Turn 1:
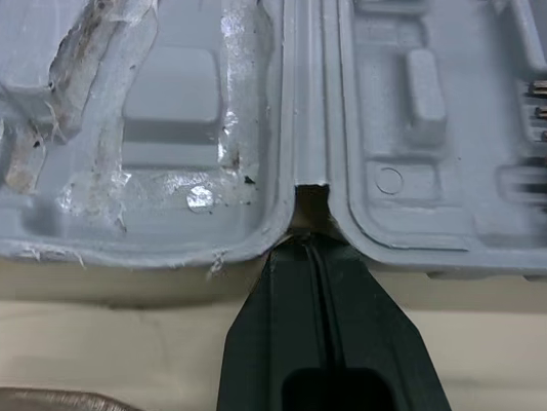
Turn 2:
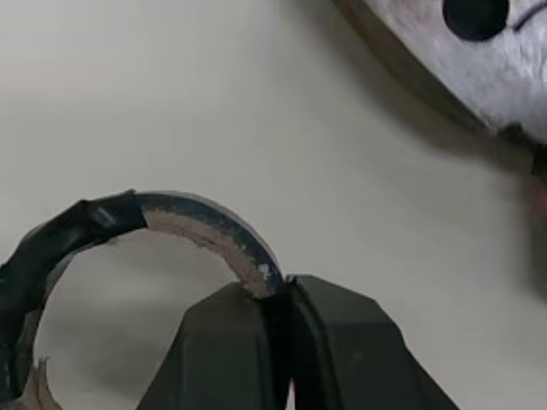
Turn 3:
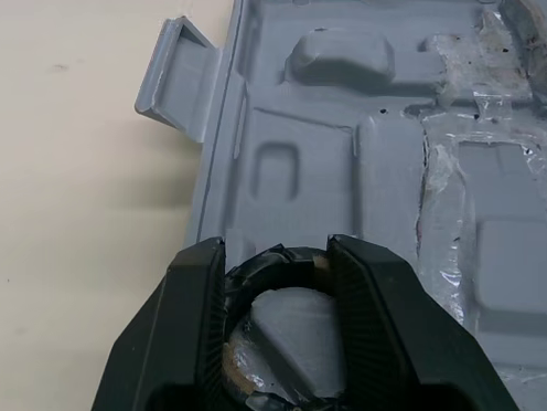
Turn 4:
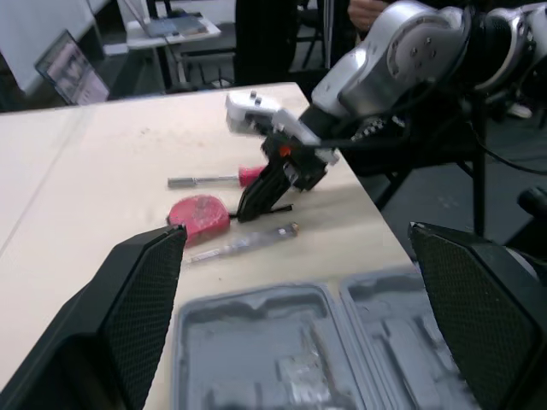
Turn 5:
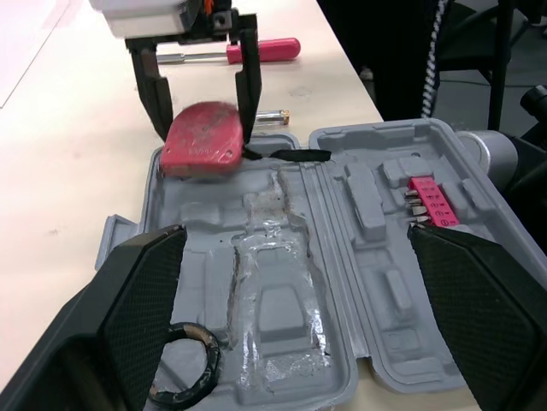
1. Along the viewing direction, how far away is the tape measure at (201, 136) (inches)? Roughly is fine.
roughly 10 inches
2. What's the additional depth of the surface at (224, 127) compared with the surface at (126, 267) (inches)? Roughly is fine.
roughly 7 inches
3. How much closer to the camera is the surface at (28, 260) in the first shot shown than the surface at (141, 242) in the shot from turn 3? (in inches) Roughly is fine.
2 inches
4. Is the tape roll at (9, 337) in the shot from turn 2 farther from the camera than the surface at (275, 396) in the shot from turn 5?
no
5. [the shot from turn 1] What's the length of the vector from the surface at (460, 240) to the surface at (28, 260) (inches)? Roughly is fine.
roughly 4 inches
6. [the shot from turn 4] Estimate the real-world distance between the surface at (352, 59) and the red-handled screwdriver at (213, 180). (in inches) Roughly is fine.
roughly 9 inches
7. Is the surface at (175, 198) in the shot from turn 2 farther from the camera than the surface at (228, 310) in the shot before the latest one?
no
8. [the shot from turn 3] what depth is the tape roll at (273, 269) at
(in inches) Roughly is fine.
roughly 4 inches
